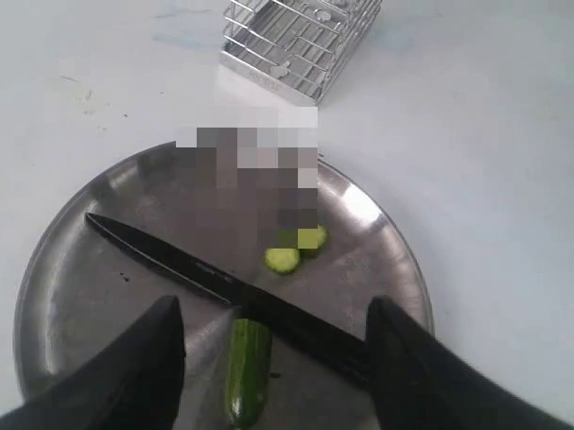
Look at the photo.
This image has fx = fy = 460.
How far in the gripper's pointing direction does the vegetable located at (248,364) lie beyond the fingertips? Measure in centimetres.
I'd say 12.3 centimetres.

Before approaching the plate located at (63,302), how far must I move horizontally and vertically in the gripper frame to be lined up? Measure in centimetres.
Go 12.9 centimetres to the left and 8.7 centimetres down.

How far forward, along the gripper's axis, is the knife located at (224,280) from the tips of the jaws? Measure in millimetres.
Around 179 millimetres forward.

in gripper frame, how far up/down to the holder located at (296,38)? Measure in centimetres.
It's 6.5 centimetres up in the gripper's frame.

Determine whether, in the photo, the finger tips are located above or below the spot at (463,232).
In the photo, the finger tips are below the spot at (463,232).

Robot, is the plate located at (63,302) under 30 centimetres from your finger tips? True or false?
True

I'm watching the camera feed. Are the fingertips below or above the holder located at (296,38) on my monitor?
In the shot, the fingertips are below the holder located at (296,38).

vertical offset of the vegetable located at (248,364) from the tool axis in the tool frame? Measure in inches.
Go 4.4 inches down.

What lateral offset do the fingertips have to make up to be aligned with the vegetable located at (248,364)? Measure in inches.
Maybe 0.6 inches to the left.

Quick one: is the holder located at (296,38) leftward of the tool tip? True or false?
False

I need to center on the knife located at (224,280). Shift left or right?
My answer: left.

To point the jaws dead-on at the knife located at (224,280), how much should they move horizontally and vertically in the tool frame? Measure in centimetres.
To center the knife located at (224,280) on the tool axis, the gripper moves 3.3 centimetres to the left and 8.7 centimetres down.

